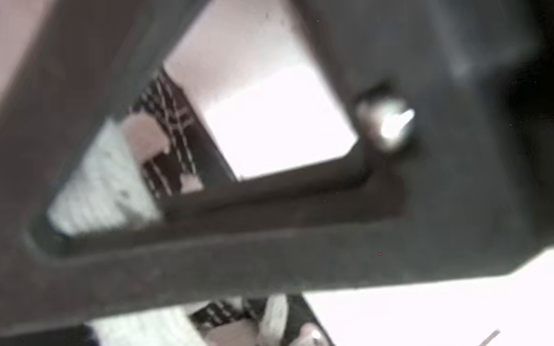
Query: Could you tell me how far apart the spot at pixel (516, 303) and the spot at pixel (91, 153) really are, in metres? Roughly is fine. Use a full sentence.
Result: distance from the spot at pixel (516, 303) to the spot at pixel (91, 153) is roughly 0.20 m
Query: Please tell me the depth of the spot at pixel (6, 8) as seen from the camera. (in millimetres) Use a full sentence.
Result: The spot at pixel (6, 8) has a depth from the camera of 131 mm.
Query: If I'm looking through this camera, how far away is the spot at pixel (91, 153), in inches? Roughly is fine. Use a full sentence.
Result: In camera coordinates, the spot at pixel (91, 153) has a depth of 3 in.
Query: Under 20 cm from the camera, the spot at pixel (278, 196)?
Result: yes
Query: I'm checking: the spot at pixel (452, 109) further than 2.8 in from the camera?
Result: no
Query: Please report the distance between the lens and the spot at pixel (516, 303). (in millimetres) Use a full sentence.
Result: Measured from the camera, the spot at pixel (516, 303) is 200 mm away.
